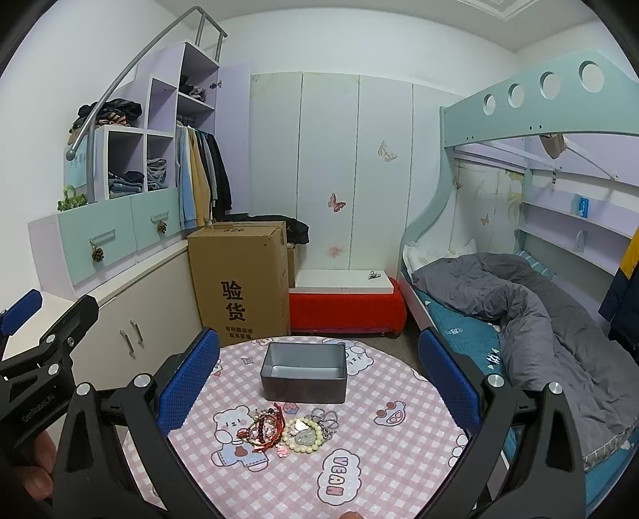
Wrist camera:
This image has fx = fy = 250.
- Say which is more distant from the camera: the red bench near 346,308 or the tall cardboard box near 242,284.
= red bench
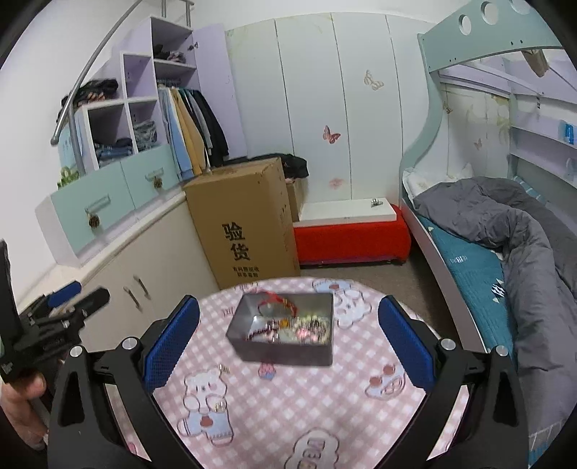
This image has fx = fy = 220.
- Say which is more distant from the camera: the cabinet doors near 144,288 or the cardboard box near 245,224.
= cardboard box
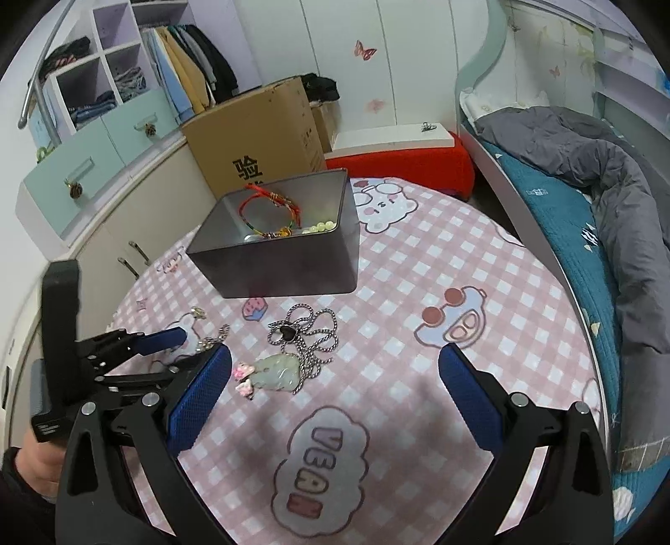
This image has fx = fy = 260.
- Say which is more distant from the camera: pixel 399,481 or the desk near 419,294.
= desk near 419,294
